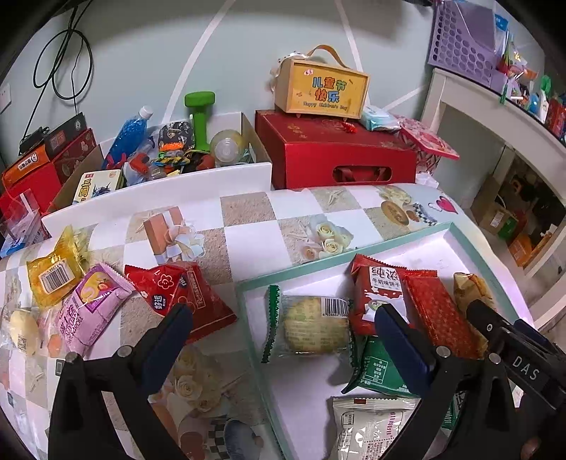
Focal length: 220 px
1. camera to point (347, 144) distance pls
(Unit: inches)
14.0 inches
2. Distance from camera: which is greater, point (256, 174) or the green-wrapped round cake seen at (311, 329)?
point (256, 174)
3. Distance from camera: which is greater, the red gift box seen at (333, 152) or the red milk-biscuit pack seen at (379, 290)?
the red gift box
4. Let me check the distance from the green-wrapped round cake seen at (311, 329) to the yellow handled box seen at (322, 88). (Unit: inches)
18.9 inches
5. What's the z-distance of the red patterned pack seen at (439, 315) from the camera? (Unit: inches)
6.0 inches
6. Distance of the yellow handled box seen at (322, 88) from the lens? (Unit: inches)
15.4 inches
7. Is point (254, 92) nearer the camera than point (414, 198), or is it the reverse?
point (414, 198)
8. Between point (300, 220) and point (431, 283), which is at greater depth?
point (300, 220)
